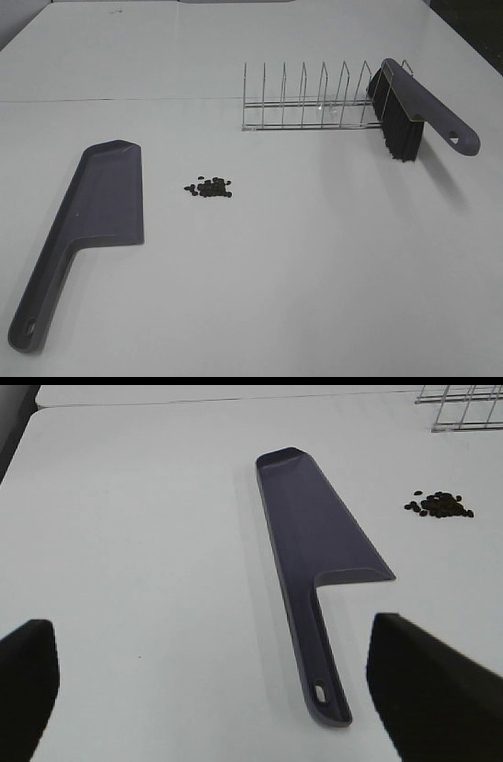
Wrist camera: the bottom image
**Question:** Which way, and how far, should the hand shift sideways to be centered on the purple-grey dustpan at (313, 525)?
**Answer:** 12 centimetres to the right

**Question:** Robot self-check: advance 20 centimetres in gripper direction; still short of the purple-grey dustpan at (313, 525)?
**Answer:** Yes

